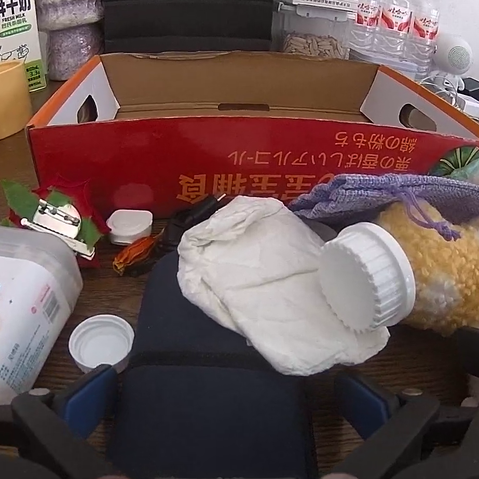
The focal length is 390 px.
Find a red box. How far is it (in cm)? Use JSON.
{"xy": [265, 163], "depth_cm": 22.2}
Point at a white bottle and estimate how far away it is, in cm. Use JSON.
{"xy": [366, 277], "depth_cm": 12.4}
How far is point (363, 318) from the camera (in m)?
0.131
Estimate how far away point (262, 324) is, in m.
0.140
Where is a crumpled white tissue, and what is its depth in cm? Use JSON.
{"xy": [255, 283], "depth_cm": 15.1}
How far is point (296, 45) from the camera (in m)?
0.504
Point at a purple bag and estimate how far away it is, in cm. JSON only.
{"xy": [411, 197], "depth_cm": 15.1}
